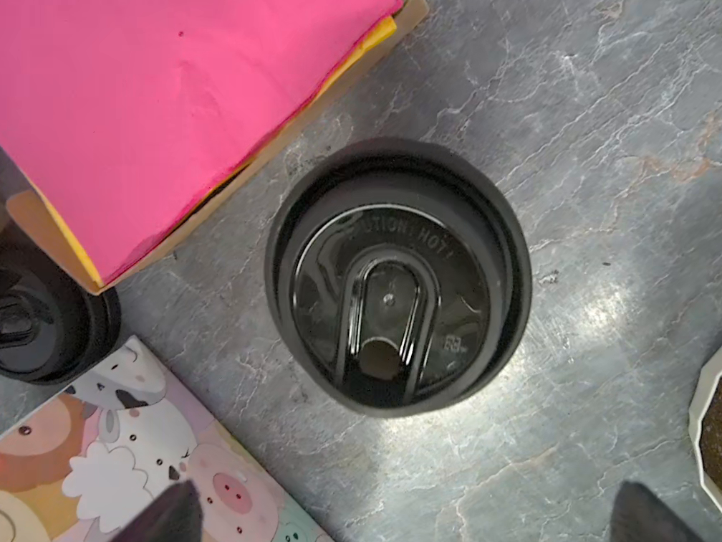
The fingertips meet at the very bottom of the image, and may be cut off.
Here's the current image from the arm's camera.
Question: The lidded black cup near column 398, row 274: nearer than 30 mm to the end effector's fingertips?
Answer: Nope

